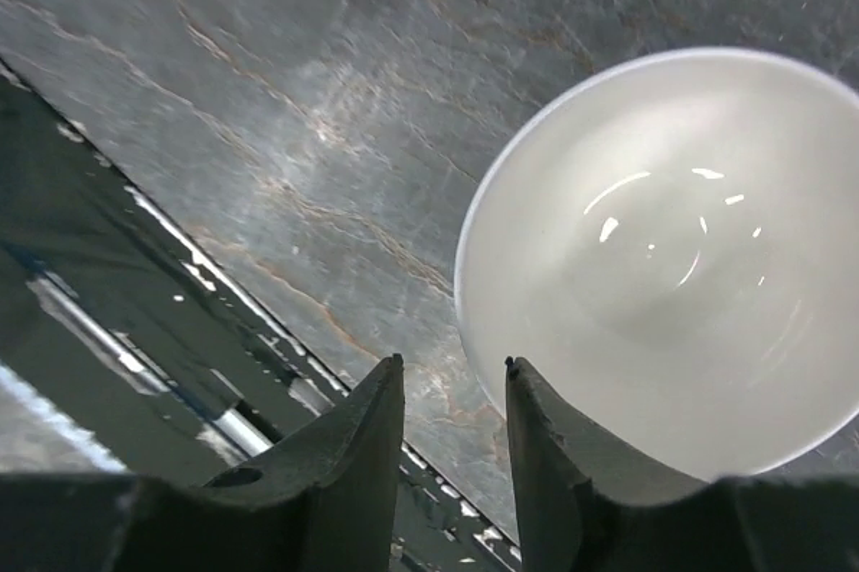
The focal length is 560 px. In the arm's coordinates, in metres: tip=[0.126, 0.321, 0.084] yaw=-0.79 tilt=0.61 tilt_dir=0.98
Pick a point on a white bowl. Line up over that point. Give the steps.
White bowl: pixel (689, 239)
Going straight down, the gripper lands at: (461, 355)
Error right in the image ≈ 0.071 m
Error up in the image ≈ 0.029 m
Image right, in the arm's axes = (cos(yaw), sin(yaw)) = (cos(-0.79), sin(-0.79)) = (0.704, -0.710)
Image up, in the arm's axes = (-sin(yaw), cos(yaw)) = (0.710, 0.704)
Move = error right × image right + error up × image up = 0.071 × (0.704, -0.710) + 0.029 × (0.710, 0.704) = (0.071, -0.030) m
New position = tip + move = (0.126, 0.321) + (0.071, -0.030) = (0.197, 0.291) m
Distance to move = √(0.071² + (-0.030)²) = 0.077 m
Lined up to begin with (within 0.02 m)? 0.077 ≥ 0.02, so no
